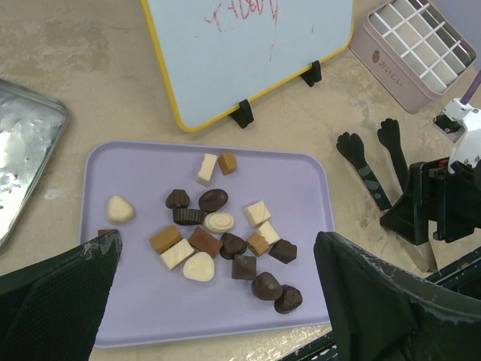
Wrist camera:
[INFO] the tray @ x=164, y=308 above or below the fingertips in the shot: Below.
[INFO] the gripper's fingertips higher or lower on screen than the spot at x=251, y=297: Higher.
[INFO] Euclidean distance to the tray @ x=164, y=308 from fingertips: 23.2 centimetres.
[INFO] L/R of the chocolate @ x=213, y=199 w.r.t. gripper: Left.
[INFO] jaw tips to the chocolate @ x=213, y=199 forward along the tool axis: 15.8 centimetres.
